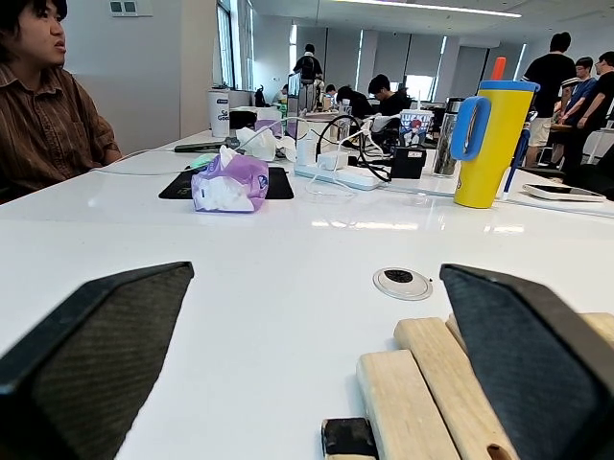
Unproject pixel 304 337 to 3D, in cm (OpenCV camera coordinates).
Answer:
(-0.6, 7.0, 23.0)

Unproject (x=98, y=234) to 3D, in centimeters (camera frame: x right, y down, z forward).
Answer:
(-27.5, -2.0, 37.3)

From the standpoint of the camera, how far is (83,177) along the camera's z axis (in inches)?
23.98

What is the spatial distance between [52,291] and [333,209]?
0.38 metres

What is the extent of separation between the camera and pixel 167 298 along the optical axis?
8.1 centimetres

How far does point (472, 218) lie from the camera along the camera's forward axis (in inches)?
19.71

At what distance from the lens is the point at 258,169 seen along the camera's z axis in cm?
50.3

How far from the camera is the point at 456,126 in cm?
48.5

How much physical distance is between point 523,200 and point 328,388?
61.5cm

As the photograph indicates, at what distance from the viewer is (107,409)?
0.191ft

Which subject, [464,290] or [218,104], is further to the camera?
[218,104]

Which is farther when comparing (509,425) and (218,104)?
(218,104)

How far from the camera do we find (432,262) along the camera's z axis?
0.35 m

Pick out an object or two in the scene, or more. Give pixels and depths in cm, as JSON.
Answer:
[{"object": "far-side wooden slats", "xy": [413, 403], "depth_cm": 15.9}]

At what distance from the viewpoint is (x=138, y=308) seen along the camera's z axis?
0.223 feet

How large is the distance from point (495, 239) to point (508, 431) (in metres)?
0.43

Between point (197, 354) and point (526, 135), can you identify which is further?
point (526, 135)

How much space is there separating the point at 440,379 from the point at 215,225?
347 mm
